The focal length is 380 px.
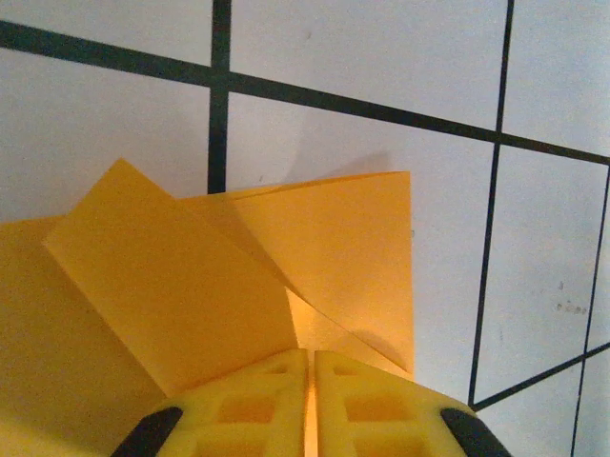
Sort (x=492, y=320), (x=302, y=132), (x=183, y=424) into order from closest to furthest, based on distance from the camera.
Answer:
(x=183, y=424), (x=302, y=132), (x=492, y=320)

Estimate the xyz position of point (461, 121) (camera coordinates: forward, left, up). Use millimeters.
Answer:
(118, -50, 34)

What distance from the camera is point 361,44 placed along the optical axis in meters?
0.093

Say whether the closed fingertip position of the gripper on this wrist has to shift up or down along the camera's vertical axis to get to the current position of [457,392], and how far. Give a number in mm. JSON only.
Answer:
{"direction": "down", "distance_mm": 24}

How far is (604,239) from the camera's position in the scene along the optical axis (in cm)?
19.0

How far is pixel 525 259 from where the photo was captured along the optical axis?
0.149 metres

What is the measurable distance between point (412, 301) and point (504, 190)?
0.059 m

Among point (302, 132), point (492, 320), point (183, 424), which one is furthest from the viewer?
point (492, 320)

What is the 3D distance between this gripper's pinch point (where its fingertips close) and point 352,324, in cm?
1.6

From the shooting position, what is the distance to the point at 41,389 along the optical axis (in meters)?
0.066

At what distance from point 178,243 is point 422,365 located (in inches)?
3.50

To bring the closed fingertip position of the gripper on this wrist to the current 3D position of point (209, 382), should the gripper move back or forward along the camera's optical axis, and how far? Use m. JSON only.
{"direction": "back", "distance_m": 0.019}

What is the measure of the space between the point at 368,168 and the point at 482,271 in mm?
66

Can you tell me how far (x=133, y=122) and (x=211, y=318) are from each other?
42mm

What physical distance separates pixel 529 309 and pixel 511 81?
0.300ft

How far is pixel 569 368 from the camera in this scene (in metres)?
0.185

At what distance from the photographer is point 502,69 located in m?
0.126

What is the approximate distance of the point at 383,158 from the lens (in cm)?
10.1

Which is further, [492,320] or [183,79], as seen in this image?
[492,320]

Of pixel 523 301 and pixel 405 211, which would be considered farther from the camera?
pixel 523 301

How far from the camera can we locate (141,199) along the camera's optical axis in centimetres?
6.8

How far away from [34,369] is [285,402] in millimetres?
44

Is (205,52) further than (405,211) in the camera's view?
No

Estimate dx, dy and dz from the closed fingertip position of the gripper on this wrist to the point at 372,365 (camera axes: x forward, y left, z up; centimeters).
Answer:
(1.0, -1.8, -0.3)

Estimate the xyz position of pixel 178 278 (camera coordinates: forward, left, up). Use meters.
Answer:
(0.075, 0.025, -0.010)

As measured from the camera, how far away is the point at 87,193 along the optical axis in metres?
0.062

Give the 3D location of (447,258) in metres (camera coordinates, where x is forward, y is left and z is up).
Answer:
(0.122, -0.047, -0.009)
